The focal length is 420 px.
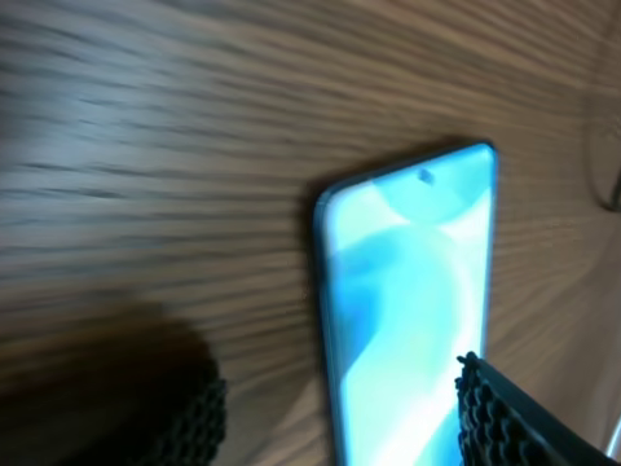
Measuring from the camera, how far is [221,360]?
0.10 metres

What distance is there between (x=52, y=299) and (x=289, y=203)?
51 mm

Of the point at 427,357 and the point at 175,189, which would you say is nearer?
the point at 175,189

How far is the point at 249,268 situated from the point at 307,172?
0.087 ft

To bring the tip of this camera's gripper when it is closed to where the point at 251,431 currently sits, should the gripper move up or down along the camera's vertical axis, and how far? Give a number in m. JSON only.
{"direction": "down", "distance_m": 0.018}

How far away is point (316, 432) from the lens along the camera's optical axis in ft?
0.41

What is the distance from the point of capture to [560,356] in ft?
0.87

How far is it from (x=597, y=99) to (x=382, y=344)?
0.17 metres

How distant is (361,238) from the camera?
106 millimetres

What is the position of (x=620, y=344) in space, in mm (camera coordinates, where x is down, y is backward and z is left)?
(102, -369, -283)

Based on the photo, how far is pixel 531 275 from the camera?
20.0cm

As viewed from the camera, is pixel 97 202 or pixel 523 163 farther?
pixel 523 163

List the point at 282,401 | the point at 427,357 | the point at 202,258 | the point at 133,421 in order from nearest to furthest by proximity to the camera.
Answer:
the point at 133,421, the point at 202,258, the point at 282,401, the point at 427,357

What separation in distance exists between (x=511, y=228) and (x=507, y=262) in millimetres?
15

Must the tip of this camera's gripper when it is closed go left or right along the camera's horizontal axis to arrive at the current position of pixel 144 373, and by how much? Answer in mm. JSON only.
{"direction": "left", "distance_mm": 37}

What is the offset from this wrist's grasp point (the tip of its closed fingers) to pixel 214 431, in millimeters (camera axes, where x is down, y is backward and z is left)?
(10, 2, 24)

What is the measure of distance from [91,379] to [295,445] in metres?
0.07

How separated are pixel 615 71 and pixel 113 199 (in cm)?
24.4

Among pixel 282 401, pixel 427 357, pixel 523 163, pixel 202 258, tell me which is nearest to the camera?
pixel 202 258

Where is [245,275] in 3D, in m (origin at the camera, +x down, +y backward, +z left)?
(0.010, -0.097, 0.015)

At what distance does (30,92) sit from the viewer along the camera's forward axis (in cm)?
6.5

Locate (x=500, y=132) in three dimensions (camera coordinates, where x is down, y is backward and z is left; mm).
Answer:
(-37, -151, -70)

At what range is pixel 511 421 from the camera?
0.07 m

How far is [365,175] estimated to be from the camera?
0.11 meters

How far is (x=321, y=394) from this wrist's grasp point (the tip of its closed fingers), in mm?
31

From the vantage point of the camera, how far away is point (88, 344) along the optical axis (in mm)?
79

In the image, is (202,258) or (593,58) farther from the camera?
(593,58)
